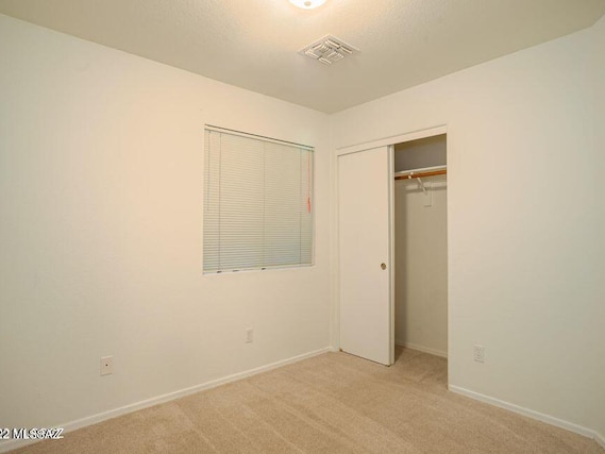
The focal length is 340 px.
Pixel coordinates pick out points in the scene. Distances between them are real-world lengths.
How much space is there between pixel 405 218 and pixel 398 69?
5.88 feet

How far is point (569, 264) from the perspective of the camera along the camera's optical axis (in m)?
2.21

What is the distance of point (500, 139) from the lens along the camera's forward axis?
2.54 meters

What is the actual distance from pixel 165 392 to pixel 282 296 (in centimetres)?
128

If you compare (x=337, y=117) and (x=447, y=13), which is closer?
(x=447, y=13)

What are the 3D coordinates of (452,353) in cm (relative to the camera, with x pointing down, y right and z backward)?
(105, 125, -278)

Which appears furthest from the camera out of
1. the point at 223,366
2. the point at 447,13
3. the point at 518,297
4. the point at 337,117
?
the point at 337,117

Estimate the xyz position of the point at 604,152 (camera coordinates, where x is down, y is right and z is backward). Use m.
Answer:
(-0.46, 1.87, -2.04)

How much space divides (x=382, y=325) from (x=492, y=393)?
108 centimetres

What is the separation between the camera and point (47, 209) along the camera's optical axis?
2213mm

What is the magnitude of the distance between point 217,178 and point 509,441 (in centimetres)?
284

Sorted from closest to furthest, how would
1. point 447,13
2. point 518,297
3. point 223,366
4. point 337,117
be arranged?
1. point 447,13
2. point 518,297
3. point 223,366
4. point 337,117

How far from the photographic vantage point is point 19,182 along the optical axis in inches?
83.8

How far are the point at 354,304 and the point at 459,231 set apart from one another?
139 centimetres

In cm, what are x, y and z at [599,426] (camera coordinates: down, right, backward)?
(123, 183, -204)

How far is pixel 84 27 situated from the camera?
2203 mm

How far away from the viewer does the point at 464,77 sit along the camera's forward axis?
2.74 m

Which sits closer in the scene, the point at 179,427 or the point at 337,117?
the point at 179,427

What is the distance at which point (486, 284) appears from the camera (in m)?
2.60

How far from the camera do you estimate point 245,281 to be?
3115 mm

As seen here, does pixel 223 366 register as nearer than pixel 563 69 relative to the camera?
No

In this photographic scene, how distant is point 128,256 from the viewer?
2.50 metres

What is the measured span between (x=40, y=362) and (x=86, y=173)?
1237 millimetres
